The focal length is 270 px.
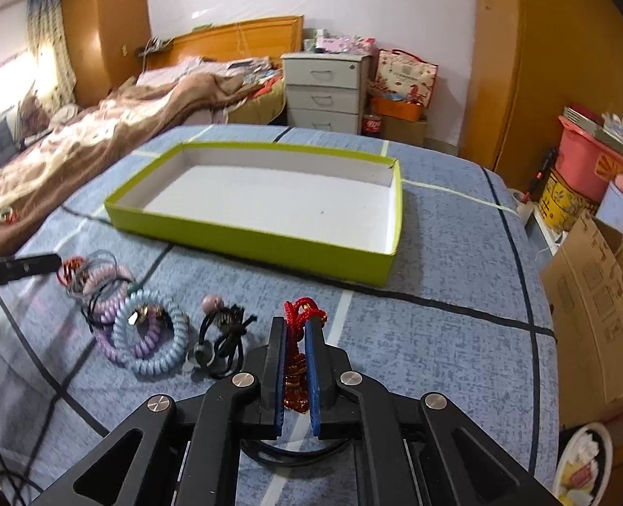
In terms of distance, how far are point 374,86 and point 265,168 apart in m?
1.394

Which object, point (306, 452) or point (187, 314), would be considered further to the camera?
point (187, 314)

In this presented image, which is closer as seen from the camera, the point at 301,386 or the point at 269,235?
the point at 301,386

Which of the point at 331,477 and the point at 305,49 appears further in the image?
the point at 305,49

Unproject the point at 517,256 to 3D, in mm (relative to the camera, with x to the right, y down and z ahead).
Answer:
(202, 3, 211)

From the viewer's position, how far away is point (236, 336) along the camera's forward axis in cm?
14.7

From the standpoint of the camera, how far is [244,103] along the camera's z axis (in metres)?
1.042

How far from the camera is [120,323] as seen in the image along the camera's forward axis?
0.139 meters

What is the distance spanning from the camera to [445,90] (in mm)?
1322

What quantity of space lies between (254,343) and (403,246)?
0.466ft

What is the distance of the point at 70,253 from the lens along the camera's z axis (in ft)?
0.693

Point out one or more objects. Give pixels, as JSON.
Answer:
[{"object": "pink bin", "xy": [588, 159]}, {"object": "red cord bracelet", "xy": [301, 314]}, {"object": "black band", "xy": [290, 453]}]

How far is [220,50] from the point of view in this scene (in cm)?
146.3

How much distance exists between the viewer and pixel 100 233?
232 millimetres

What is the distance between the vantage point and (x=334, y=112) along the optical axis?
126.1cm

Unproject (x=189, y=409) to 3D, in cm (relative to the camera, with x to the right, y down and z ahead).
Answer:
(-3.3, 4.3, 6.0)

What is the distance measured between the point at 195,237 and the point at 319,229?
0.340ft

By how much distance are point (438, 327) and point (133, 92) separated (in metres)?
2.088
